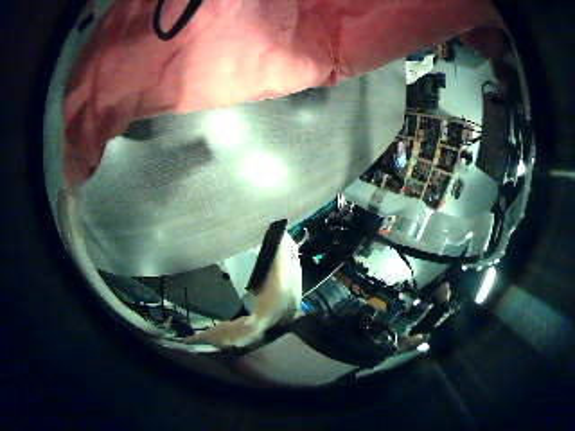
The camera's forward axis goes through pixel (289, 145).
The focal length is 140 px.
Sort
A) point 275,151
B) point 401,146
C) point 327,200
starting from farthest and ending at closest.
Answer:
point 401,146 → point 327,200 → point 275,151

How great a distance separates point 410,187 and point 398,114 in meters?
2.240

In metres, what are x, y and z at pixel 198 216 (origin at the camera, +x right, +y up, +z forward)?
(-0.110, -0.086, 0.132)

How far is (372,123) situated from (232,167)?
14.89 inches

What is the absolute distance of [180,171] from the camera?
11.4 centimetres

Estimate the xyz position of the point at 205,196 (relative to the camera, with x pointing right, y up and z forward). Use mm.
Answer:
(-96, -59, 134)

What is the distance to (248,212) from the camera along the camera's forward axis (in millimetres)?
174

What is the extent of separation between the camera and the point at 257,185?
17.3 centimetres

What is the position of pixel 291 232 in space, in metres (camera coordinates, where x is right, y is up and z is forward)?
(0.007, -0.278, 0.387)

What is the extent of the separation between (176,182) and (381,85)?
0.526 m

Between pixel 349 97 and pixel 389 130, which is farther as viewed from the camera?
pixel 389 130

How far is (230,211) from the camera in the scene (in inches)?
6.19

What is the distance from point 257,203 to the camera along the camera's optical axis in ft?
0.590

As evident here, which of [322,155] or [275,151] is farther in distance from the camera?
[322,155]

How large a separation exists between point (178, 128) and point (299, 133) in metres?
0.149

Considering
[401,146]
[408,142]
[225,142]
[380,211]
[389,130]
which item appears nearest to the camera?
[225,142]

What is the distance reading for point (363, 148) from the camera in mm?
345

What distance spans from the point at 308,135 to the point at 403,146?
191.2 centimetres

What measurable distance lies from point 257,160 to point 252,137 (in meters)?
0.031

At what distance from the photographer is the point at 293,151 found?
0.197m

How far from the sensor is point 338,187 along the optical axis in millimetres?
307

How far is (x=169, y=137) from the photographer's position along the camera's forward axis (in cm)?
10.2

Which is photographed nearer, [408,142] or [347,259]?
[347,259]
